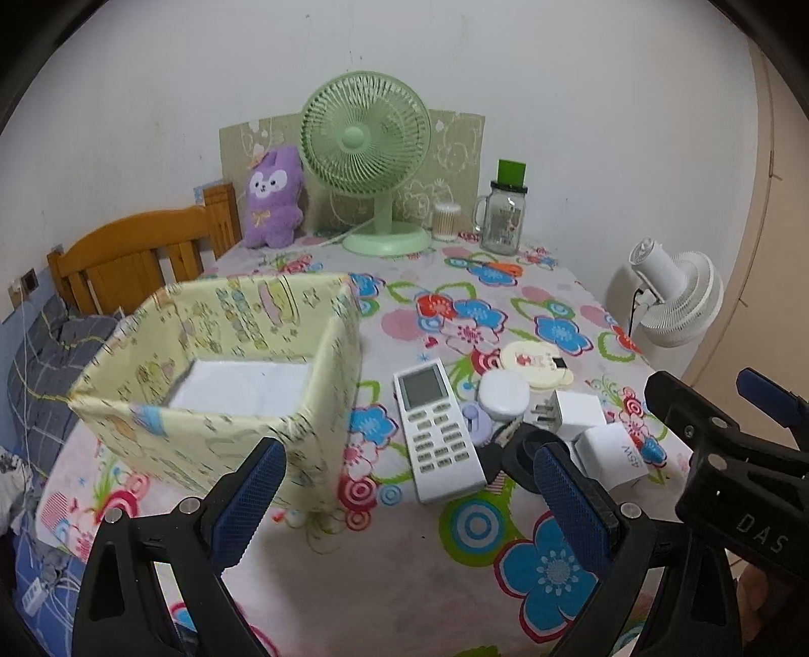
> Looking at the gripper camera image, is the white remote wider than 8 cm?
No
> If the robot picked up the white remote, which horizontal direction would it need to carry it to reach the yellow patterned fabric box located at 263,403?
Left
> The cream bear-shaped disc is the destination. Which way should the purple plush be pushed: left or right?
Right
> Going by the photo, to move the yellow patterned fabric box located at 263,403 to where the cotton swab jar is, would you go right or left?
Right
